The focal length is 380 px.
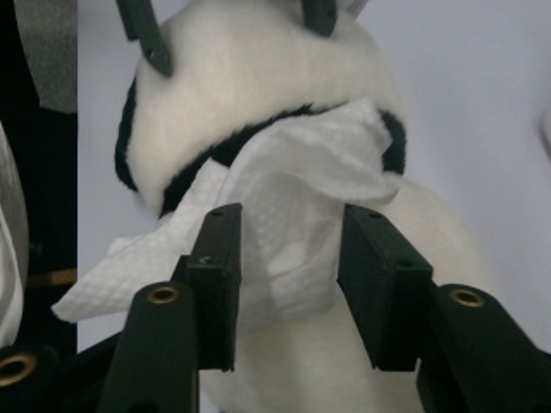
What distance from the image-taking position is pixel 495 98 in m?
0.322

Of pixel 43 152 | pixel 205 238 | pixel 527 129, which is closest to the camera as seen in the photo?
pixel 205 238

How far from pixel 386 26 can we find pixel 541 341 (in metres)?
0.285

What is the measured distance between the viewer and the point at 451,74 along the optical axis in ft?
1.089

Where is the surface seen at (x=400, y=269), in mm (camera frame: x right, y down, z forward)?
(23, 12, 70)

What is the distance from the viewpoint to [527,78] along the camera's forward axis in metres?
0.336

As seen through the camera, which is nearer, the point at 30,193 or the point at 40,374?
the point at 40,374

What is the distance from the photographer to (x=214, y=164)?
0.151 metres

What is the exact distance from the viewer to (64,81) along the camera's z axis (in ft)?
3.973

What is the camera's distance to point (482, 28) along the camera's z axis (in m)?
0.363

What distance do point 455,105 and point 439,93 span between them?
0.054ft

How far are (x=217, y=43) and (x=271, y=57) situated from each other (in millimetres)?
23

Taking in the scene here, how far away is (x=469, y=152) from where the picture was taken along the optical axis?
29.5 cm

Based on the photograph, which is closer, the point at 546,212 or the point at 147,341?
the point at 147,341

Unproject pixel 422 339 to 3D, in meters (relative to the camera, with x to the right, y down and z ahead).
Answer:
(0.028, 0.025, 0.072)

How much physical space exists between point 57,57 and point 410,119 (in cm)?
136.8

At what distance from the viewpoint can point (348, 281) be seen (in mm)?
93
